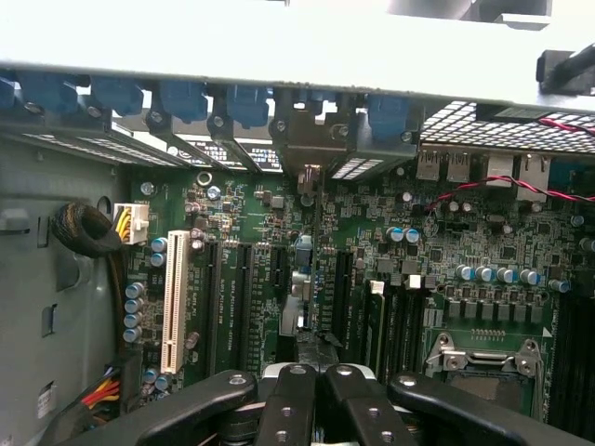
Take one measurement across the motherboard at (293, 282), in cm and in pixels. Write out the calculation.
Real size ≈ 27.6 cm
Opposite edges: (128, 275), (563, 294)
Apparent size = √((563 - 128)² + (294 - 275)²) = 435 px
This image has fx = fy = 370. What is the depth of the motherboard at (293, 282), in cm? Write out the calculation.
Depth = focal length × real size / apparent size = 370 × 27.6 / 435 = 23.5 cm
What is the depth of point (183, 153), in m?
0.182
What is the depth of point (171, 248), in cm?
21.8
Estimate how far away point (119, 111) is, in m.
0.114
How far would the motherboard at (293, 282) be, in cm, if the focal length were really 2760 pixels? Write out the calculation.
Depth = focal length × real size / apparent size = 2760 × 27.6 / 435 = 175.1 cm
